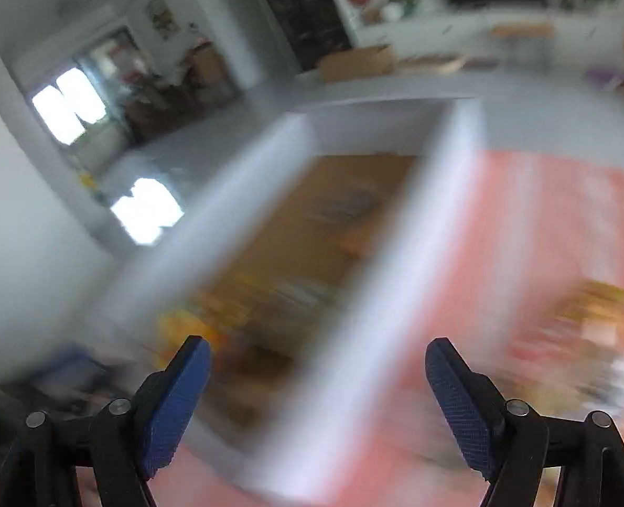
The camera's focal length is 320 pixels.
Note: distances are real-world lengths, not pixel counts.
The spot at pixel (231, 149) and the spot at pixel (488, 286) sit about 2.57 m from each other.
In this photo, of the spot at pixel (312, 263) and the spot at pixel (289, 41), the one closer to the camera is the spot at pixel (312, 263).
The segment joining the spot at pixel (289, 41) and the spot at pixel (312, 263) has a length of 3.51 m.
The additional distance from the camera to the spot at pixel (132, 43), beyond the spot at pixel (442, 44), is 2.00 m.
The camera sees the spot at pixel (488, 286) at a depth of 0.28 m.
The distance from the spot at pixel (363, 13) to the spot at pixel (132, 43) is 4.23 m.
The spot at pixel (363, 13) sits 2.43 m from the camera.
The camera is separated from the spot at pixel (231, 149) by 2.54 m.
